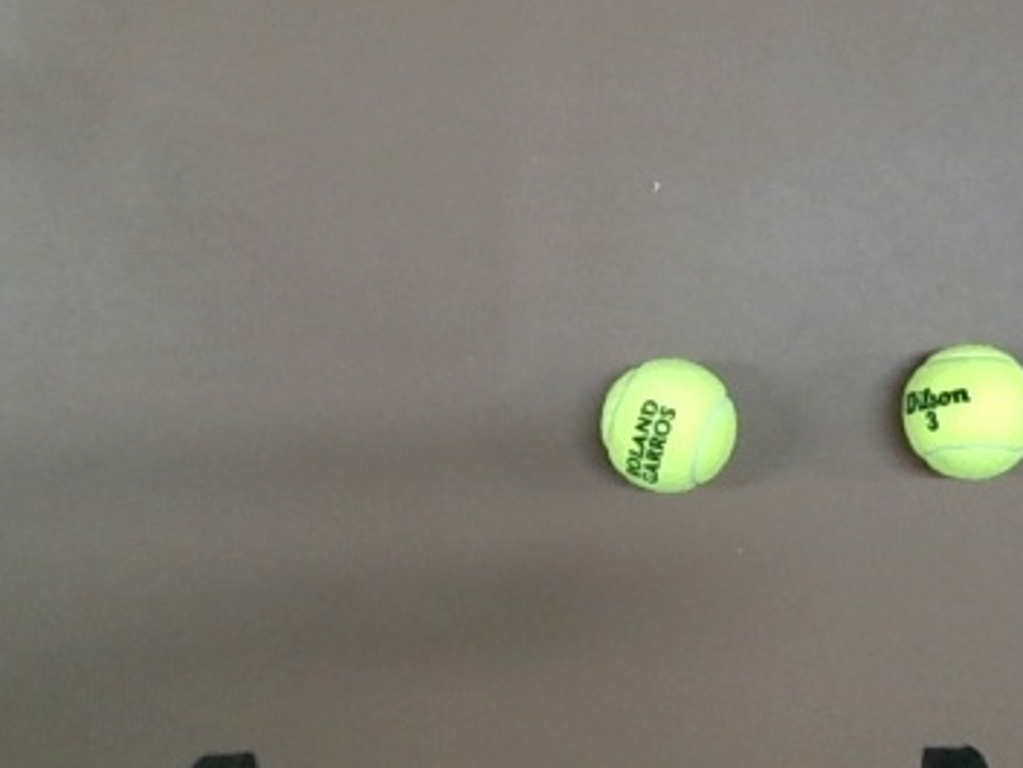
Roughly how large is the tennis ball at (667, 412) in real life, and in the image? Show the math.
True size ≈ 6.6 cm
Edge pixels: (667, 357), (667, 491)
Size in the image = 491 - 357 = 134 px
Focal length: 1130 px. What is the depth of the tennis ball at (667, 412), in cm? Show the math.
Distance = focal length · true size / size in the image = 1130 · 6.6 / 134 = 55.7 cm
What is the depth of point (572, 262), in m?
0.60
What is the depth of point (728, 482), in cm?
60.5
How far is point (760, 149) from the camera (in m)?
0.60
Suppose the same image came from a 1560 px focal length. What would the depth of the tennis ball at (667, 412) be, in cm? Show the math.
Distance = focal length · true size / size in the image = 1560 · 6.6 / 134 = 76.8 cm
